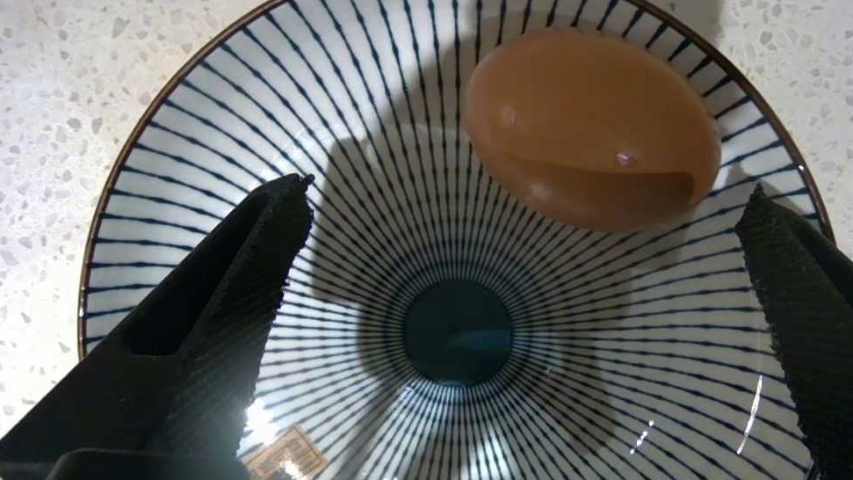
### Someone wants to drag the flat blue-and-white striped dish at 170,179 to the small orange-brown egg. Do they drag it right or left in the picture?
right

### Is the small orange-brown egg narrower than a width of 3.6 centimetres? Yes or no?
no

